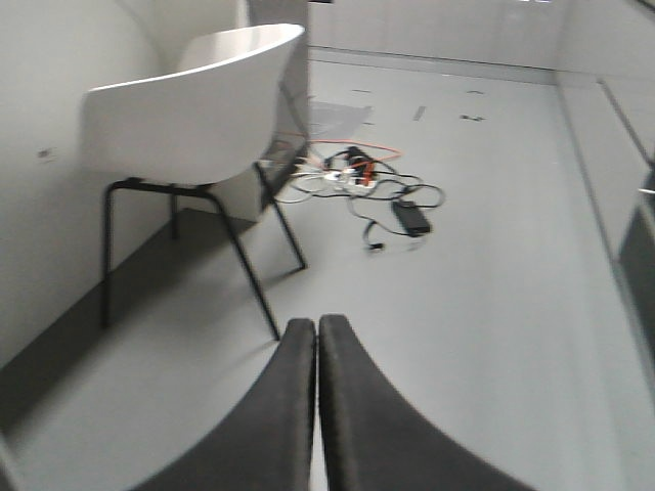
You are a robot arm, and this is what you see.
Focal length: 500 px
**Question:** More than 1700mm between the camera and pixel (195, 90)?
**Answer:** No

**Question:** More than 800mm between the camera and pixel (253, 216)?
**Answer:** Yes

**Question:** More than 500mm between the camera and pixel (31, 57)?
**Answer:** Yes

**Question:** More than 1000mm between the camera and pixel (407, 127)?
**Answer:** Yes

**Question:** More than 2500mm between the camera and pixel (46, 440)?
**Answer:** No

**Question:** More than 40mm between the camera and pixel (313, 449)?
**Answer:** Yes

